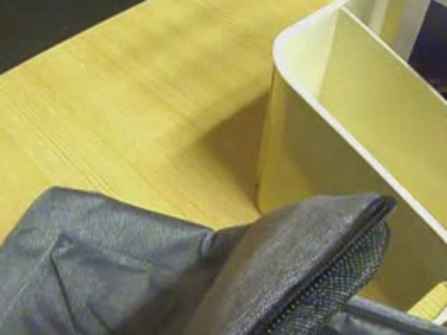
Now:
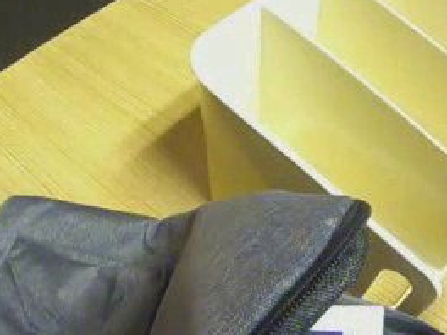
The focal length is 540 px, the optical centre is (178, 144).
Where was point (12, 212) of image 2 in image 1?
[55, 204]
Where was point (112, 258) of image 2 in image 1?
[165, 266]
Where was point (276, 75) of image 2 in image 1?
[344, 78]
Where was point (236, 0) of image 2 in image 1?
[290, 1]
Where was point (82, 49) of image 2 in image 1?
[127, 39]
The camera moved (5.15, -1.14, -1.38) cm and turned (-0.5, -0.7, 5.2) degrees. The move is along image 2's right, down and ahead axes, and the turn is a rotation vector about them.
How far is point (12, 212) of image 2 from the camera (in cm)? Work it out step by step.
Match in image 1: (55, 204)
Lens distortion: too large to triangulate
Estimated depth ≈ 47.5 cm
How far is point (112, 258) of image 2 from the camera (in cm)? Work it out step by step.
Match in image 1: (165, 266)
Lens distortion: too large to triangulate
Estimated depth ≈ 43.8 cm
